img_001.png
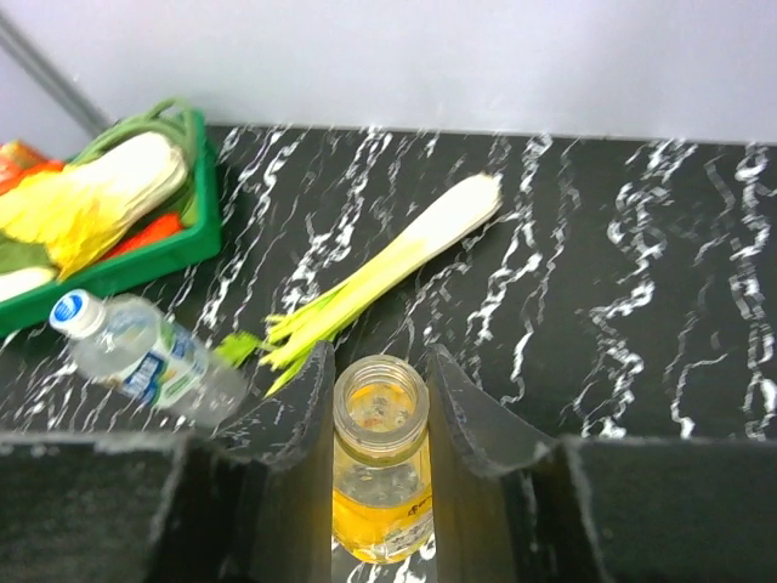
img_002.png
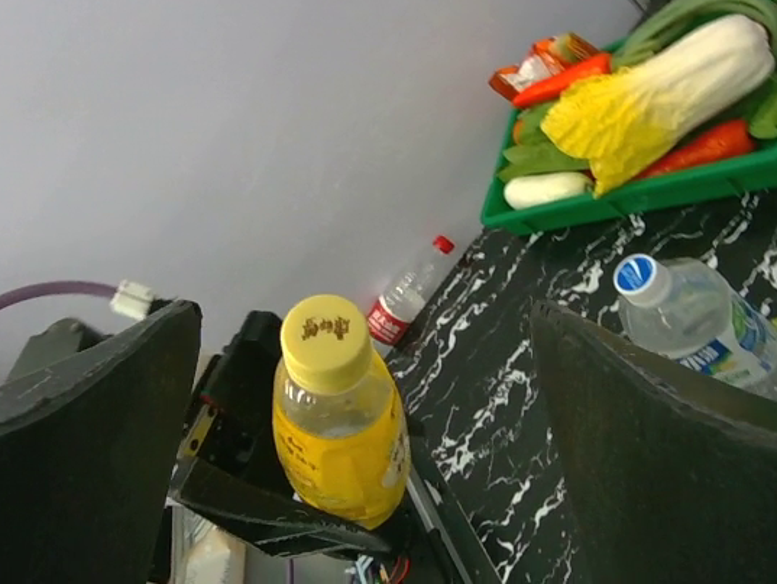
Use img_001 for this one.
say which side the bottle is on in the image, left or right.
left
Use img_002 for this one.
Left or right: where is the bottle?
right
